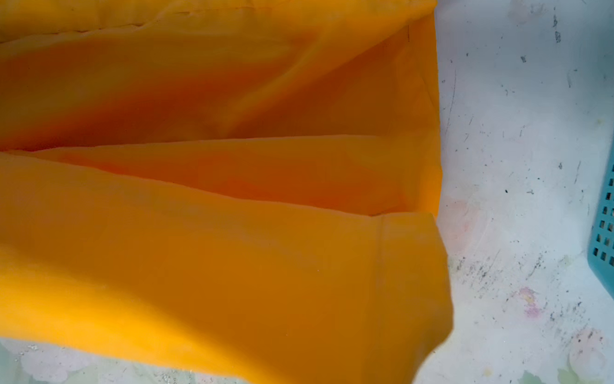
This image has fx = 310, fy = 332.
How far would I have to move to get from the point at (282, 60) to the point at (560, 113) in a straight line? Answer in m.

0.240 m

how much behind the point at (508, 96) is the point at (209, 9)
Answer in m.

0.051 m

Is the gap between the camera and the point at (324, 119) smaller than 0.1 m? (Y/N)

N

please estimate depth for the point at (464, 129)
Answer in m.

0.248 m

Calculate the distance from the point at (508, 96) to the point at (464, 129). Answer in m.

0.045 m

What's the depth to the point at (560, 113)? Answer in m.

0.227 m

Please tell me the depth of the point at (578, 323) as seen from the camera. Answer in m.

0.239 m

